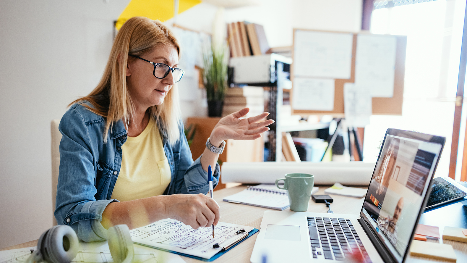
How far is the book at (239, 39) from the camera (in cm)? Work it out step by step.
Endpoints: (235, 22), (241, 56)
Physical size ≈ 30.0 cm
Apparent size = √((241 - 235)² + (56 - 22)²) = 35 px
Focal length ≈ 300 px
Distance from the camera = focal length · physical size / apparent size = 300 · 30.0 / 35 = 257.1 cm
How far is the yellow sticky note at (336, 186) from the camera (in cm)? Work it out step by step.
Endpoints: (330, 187), (343, 188)
Physical size ≈ 4.6 cm
Apparent size = √((343 - 330)² + (188 - 187)²) = 13 px
Distance from the camera = focal length · physical size / apparent size = 300 · 4.6 / 13 = 106.2 cm
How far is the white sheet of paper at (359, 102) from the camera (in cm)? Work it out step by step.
Endpoints: (354, 83), (354, 127)
Physical size ≈ 33.2 cm
Apparent size = 127 - 83 = 44 px
Distance from the camera = focal length · physical size / apparent size = 300 · 33.2 / 44 = 226.4 cm
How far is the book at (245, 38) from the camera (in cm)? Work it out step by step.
Endpoints: (241, 21), (247, 56)
Physical size ≈ 30.2 cm
Apparent size = √((247 - 241)² + (56 - 21)²) = 36 px
Distance from the camera = focal length · physical size / apparent size = 300 · 30.2 / 36 = 251.7 cm
